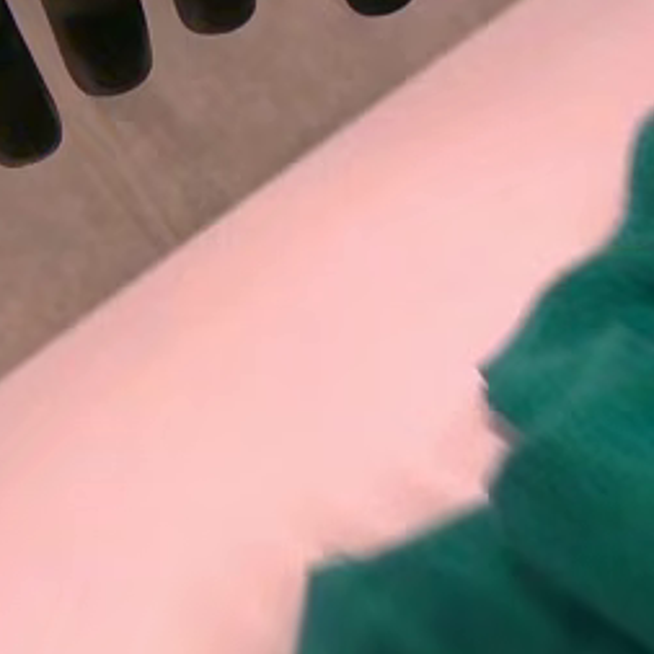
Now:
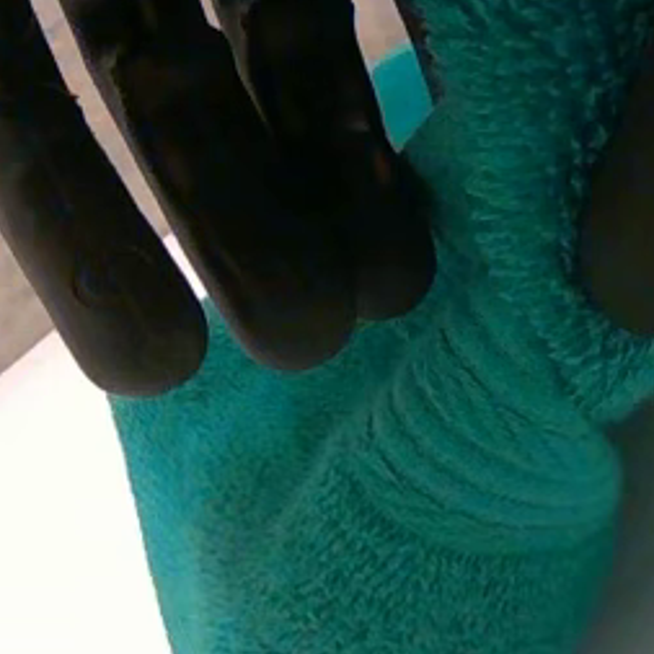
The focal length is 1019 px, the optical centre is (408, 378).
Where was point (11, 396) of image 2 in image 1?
out of view
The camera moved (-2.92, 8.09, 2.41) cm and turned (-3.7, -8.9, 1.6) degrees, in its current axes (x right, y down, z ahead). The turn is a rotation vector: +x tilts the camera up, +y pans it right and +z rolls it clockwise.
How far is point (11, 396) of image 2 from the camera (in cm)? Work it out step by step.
Match in image 1: out of view, so can't triangulate
Depth ≈ 61.9 cm
